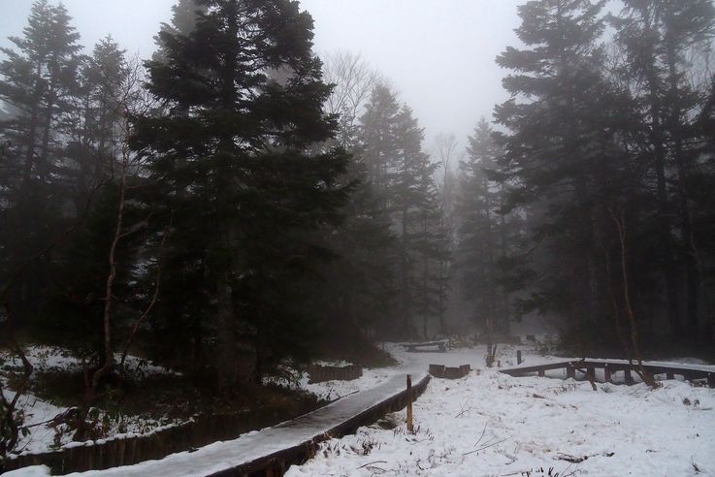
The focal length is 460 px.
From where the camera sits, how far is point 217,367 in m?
12.9

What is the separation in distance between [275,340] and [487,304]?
34054mm

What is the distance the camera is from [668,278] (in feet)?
88.3

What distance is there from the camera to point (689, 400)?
1357 cm

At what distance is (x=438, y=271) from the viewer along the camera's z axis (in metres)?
55.2

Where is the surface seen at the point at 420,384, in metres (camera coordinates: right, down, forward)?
(2.36, 5.47, 17.14)

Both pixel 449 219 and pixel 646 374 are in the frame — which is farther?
pixel 449 219

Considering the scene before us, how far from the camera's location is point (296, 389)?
1574 cm

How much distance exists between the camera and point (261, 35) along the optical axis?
1441 centimetres

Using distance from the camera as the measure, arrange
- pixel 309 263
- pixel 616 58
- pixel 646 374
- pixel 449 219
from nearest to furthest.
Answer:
pixel 309 263 < pixel 646 374 < pixel 616 58 < pixel 449 219

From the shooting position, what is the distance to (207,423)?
33.2 feet

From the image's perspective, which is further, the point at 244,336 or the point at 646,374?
the point at 646,374

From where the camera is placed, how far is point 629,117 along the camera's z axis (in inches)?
997

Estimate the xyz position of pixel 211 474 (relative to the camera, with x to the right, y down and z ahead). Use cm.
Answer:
(-231, 375, 726)

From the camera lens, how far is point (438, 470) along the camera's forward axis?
8.35 metres

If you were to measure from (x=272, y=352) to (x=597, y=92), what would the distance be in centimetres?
2350

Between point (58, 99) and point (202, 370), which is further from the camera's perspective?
point (58, 99)

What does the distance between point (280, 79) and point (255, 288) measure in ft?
76.7

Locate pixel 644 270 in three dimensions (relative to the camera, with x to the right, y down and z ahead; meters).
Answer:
(15.99, 1.76, 25.48)

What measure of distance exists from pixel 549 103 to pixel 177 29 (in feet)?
73.5

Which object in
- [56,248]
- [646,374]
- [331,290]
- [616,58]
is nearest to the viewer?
[646,374]

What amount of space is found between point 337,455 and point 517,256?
71.8 feet

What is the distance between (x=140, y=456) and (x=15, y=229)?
58.1 feet
